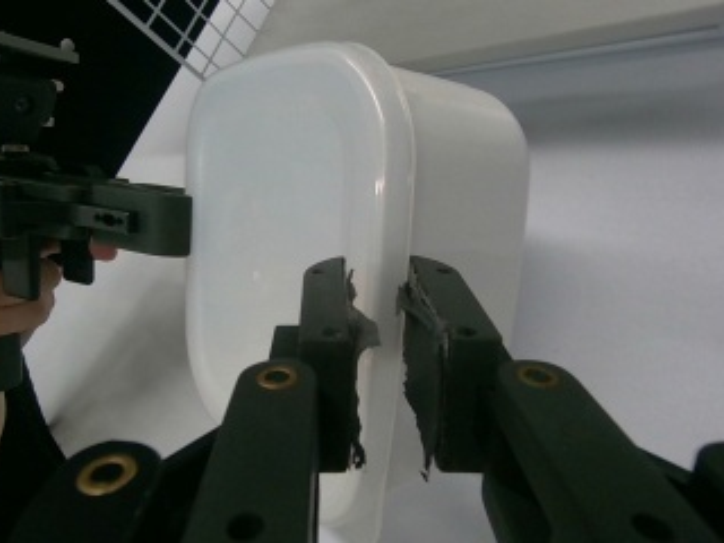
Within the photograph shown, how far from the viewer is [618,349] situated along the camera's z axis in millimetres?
160

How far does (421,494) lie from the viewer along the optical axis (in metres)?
0.176

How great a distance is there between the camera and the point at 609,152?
19.1cm

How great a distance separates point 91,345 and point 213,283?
0.255m

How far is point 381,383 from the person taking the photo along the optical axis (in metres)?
0.103

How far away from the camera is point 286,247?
5.83 inches

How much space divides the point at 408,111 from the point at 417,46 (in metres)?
0.188

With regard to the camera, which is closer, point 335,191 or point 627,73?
point 335,191

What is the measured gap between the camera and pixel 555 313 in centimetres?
17.7

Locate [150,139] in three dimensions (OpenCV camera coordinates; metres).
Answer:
(-0.219, -0.137, 0.495)

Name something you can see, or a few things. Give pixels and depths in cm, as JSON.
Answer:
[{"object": "container", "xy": [290, 191], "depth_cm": 14.1}]

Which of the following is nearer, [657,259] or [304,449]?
[304,449]

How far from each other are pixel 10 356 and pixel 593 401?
10.73 inches

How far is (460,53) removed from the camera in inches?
9.61

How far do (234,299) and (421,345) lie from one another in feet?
0.330

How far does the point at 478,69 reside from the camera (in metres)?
0.248

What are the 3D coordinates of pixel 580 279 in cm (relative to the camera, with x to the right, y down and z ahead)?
(7.6, 0.3, 17.7)

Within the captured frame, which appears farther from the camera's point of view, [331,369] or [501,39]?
[501,39]
